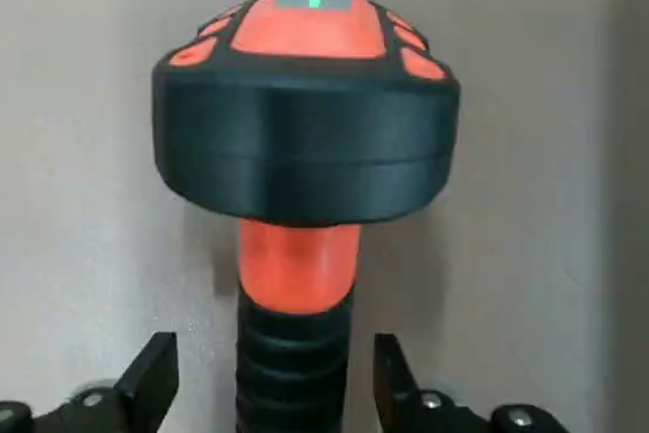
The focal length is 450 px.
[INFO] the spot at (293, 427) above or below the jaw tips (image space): below
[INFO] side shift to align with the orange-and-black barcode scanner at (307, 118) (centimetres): 1 to the right
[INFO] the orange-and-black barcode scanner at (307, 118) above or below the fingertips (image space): above
